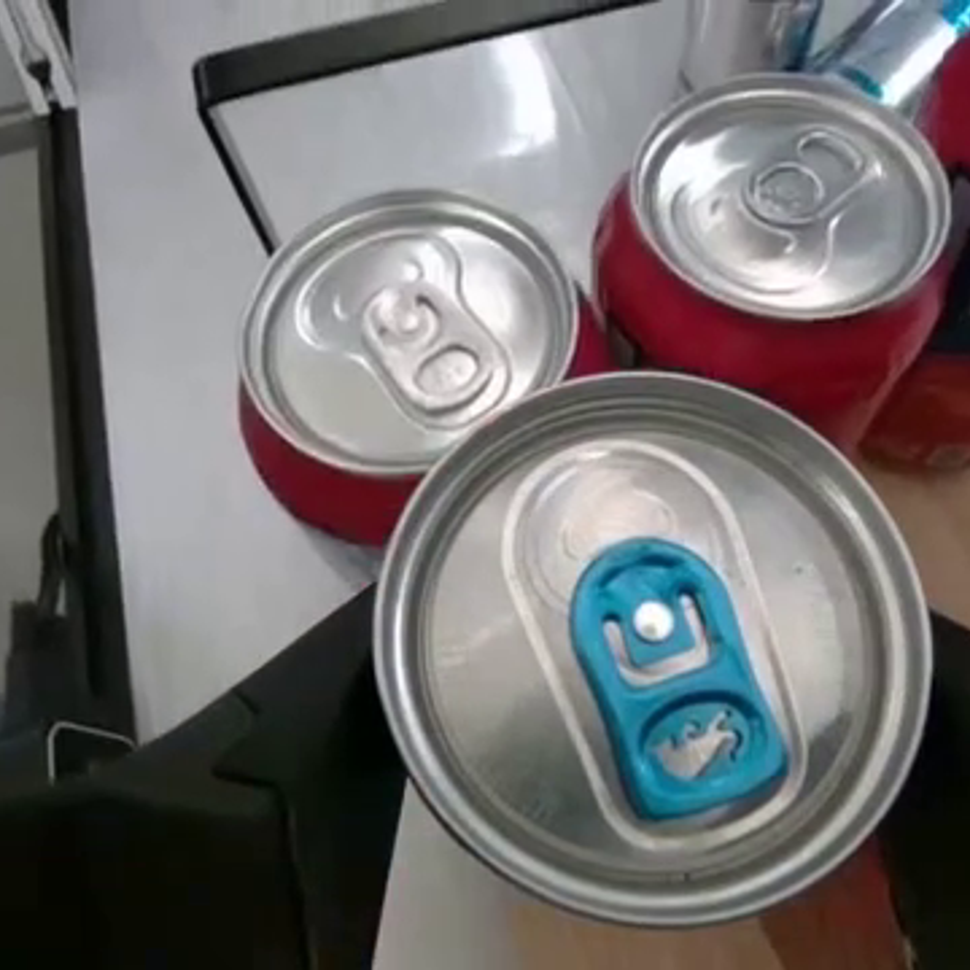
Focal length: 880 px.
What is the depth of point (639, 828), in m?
0.079
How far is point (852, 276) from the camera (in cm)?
14.4
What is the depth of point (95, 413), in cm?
32.7
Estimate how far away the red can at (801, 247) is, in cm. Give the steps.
True span: about 5.8 cm
Edge pixels: (626, 178), (939, 302)
Span in pixels = sqrt((939 - 626)^2 + (302 - 178)^2) = 337 px
Depth = focal length * true span / span in pixels = 880 * 5.8 / 337 = 15.1 cm
